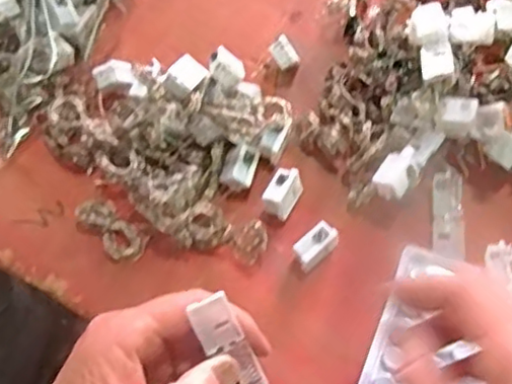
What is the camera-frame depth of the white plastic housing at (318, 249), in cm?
38.6
